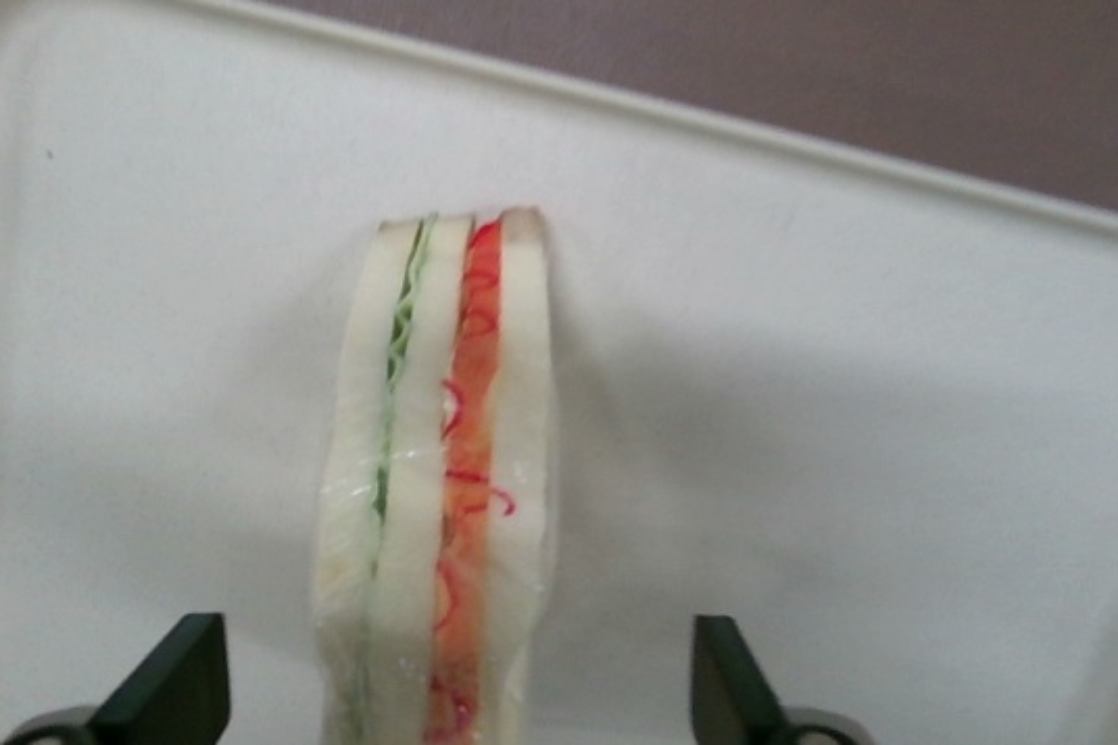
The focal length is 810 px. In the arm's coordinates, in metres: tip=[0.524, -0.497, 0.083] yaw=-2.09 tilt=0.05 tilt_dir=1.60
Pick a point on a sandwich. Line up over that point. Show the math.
Sandwich: at (439, 526)
Where the gripper would land: (467, 629)
Offset right in the image ≈ -0.006 m
Offset up in the image ≈ 0.017 m
Image right, in the arm's axes = (cos(yaw), sin(yaw)) = (cos(-2.09), sin(-2.09)) = (-0.496, -0.868)
Image up, in the arm's axes = (-sin(yaw), cos(yaw)) = (0.868, -0.496)
Move = offset right × image right + offset up × image up = -0.006 × (-0.496, -0.868) + 0.017 × (0.868, -0.496) = (0.018, -0.003) m
Goal = tip + move = (0.524, -0.497) + (0.018, -0.003) = (0.542, -0.500) m
Length of the move = √(0.018² + (-0.003)²) = 0.018 m
Already lined up (within 0.02 m)? 0.018 < 0.02, so yes
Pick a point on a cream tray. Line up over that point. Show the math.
Cream tray: at (856, 401)
Where the gripper would land: (467, 629)
Offset right in the image ≈ 0.104 m
Offset up in the image ≈ 0.027 m
Image right, in the arm's axes = (cos(yaw), sin(yaw)) = (cos(-2.09), sin(-2.09)) = (-0.496, -0.868)
Image up, in the arm's axes = (-sin(yaw), cos(yaw)) = (0.868, -0.496)
Move = offset right × image right + offset up × image up = 0.104 × (-0.496, -0.868) + 0.027 × (0.868, -0.496) = (-0.028, -0.104) m
Goal = tip + move = (0.524, -0.497) + (-0.028, -0.104) = (0.496, -0.601) m
Length of the move = √((-0.028)² + (-0.104)²) = 0.108 m
Already lined up (within 0.02 m)? 0.108 ≥ 0.02, so no
